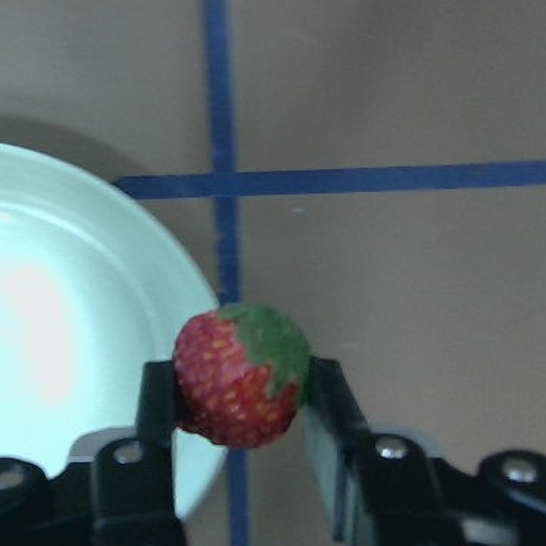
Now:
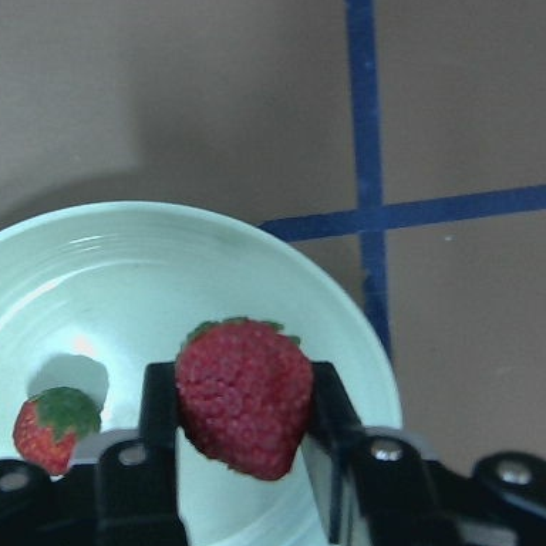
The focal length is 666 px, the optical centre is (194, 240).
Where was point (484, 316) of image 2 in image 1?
[329, 289]
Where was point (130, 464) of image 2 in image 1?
on the gripper
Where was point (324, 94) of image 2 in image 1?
[182, 59]
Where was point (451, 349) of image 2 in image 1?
[296, 318]
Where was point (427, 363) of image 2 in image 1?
hidden
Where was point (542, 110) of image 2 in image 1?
[391, 95]
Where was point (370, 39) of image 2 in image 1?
[227, 9]
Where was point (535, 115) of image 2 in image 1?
[384, 100]
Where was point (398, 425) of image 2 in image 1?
hidden
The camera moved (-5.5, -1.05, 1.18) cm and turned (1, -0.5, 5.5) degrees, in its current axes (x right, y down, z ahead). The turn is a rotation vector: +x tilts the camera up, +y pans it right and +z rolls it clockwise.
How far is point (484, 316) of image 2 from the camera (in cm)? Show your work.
In image 1: (329, 289)
Lens distortion: small
Corrected for the turn = (329, 289) rotated by (-1, 0.5, -5.5) degrees = (340, 287)
Parallax in x = 340 − 484 = -144 px
Pixels from centre = 340 − 194 = 146 px
Depth = (focal length × move right − pixels from centre × move ahead) ÷ parallax = (666 × (-5.5) − 146 × 1.18) ÷ (-144) = (-3663 − 172.28) ÷ (-144) = -3835.28 ÷ (-144) = 26.6 cm
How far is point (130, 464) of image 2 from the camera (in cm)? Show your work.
In image 1: it moves with the camera, so can't triangulate
Depth ≈ 10.9 cm
